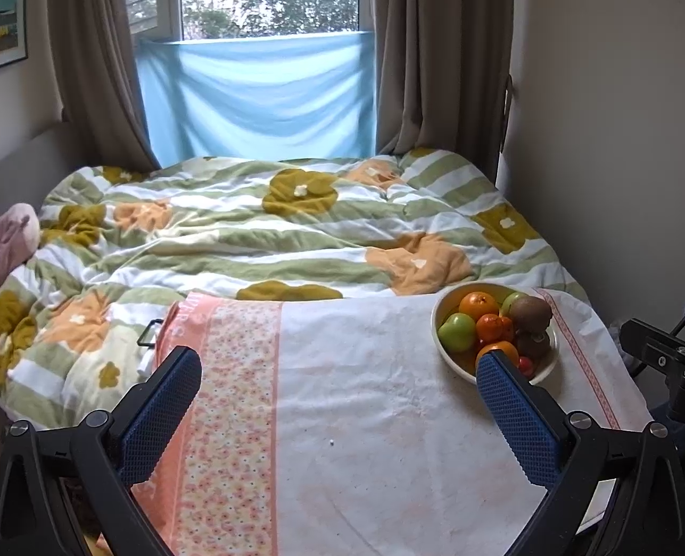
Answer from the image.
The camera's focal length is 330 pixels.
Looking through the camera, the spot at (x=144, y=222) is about 37.1 inches away.
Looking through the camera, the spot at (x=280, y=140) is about 58.0 inches away.
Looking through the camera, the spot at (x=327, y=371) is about 16.3 inches away.
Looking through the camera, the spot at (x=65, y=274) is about 28.5 inches away.
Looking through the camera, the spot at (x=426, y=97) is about 43.6 inches away.
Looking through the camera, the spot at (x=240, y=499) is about 11.1 inches away.
